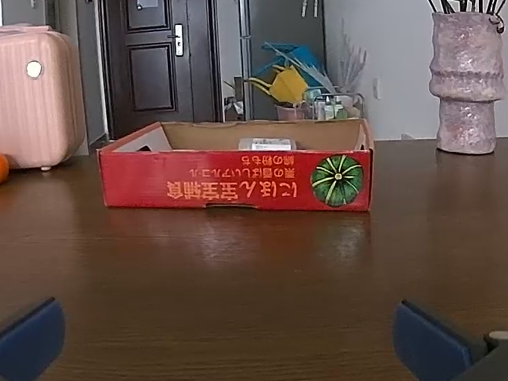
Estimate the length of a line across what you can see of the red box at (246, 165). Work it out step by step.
Physical size ≈ 32.8 cm
Edge pixels: (98, 165), (373, 165)
Size in pixels = 373 - 98 = 275 px
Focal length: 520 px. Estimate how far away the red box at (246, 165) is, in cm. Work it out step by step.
Distance = focal length * physical size / size in pixels = 520 * 32.8 / 275 = 62.0 cm
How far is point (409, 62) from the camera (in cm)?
173.4
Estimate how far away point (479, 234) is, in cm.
48.7
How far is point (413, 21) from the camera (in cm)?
164.1
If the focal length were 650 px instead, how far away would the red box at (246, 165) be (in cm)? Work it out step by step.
Distance = focal length * physical size / size in pixels = 650 * 32.8 / 275 = 77.5 cm
